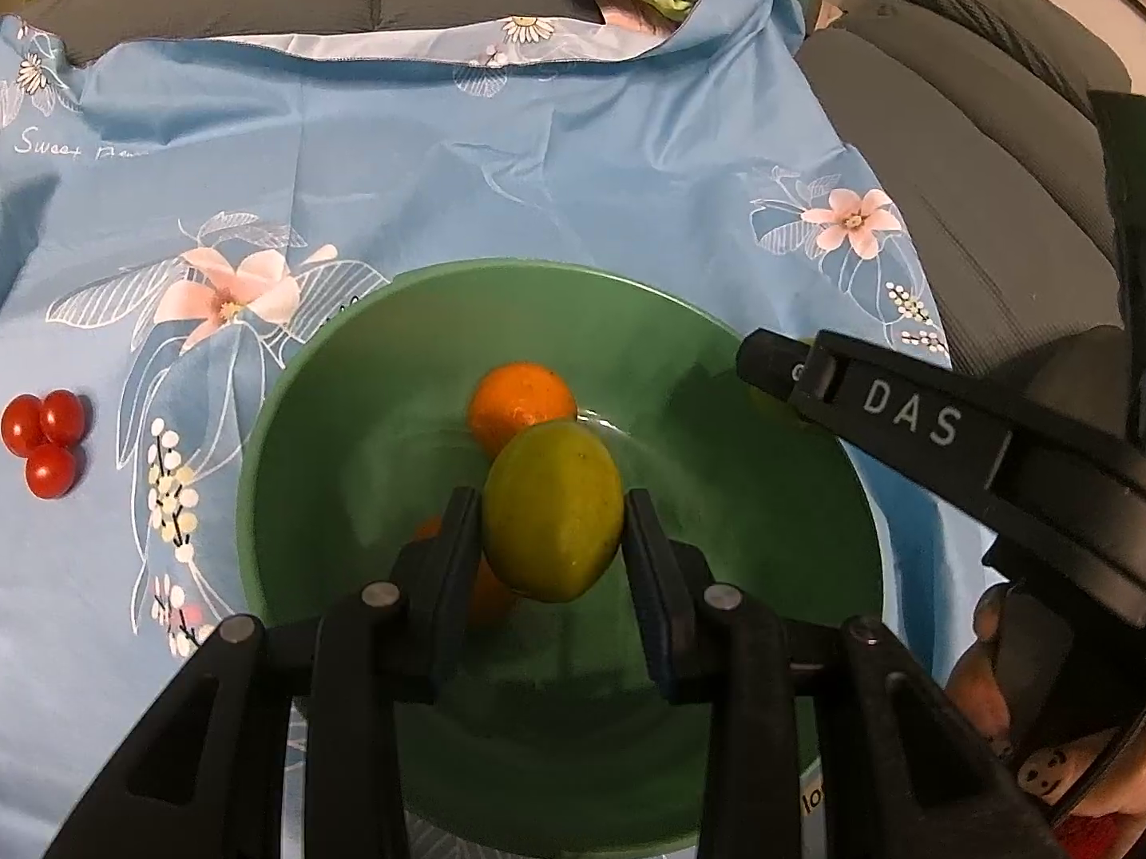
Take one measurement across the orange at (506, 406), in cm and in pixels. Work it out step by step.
True span ≈ 4.4 cm
Edge pixels: (468, 425), (562, 380)
Span in the image = √((562 − 468)² + (425 − 380)²) = 104 px
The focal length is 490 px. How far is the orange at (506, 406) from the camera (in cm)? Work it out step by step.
Depth = focal length × true span / span in the image = 490 × 4.4 / 104 = 20.7 cm
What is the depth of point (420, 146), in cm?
38.3
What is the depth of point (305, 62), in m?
0.358
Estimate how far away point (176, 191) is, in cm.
27.9
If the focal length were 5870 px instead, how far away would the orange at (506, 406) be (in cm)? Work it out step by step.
Depth = focal length × true span / span in the image = 5870 × 4.4 / 104 = 248.3 cm
